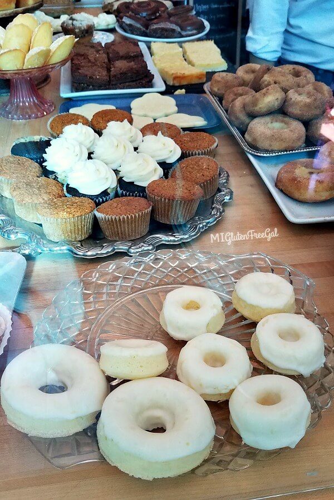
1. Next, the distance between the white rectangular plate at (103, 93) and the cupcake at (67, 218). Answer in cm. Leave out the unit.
41.0
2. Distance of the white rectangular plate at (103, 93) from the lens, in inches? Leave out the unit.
50.0
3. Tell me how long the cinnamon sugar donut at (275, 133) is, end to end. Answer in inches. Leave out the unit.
3.2
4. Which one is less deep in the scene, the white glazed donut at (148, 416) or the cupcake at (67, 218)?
white glazed donut
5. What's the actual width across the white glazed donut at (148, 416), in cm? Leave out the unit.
9.7
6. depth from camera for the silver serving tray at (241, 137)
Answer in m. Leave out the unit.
1.093
